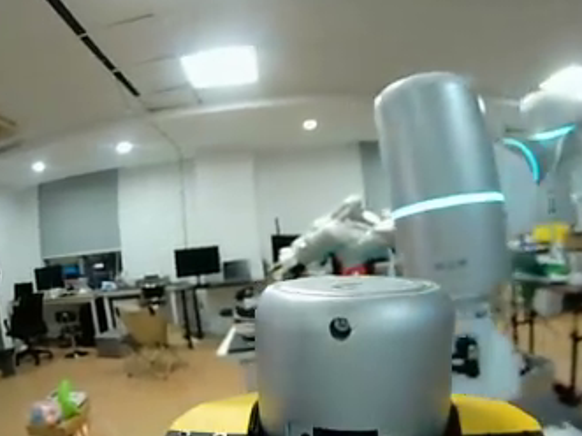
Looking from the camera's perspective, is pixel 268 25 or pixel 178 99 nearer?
pixel 268 25

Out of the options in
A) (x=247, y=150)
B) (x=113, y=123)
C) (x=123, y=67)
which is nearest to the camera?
(x=123, y=67)

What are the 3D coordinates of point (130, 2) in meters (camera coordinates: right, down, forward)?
(-1.062, -1.329, 1.899)

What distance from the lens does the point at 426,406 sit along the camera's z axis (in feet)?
0.230

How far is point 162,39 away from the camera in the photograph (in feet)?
7.931

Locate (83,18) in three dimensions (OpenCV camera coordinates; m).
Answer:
(-1.419, -1.287, 1.906)

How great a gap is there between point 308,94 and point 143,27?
6.450 ft

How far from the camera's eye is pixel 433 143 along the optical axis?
26.6cm

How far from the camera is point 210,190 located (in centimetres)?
480.2

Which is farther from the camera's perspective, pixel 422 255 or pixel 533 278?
pixel 533 278

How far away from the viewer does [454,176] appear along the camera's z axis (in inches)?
10.16

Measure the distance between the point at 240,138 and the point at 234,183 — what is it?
58.9cm

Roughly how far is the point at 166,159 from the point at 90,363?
2792 millimetres

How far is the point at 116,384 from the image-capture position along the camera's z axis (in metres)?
2.976

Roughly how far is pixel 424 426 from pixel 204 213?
4856mm

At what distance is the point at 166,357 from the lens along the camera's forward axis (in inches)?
148.49

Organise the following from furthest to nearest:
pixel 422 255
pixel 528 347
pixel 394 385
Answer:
1. pixel 528 347
2. pixel 422 255
3. pixel 394 385

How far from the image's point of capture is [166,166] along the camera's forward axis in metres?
4.877

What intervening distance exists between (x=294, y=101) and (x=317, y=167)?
1272 mm

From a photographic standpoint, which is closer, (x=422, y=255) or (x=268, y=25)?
(x=422, y=255)

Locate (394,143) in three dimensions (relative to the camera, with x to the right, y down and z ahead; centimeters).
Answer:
(8.2, -6.1, 28.9)

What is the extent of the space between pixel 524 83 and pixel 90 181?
18.677 feet

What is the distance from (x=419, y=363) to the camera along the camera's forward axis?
0.071 metres
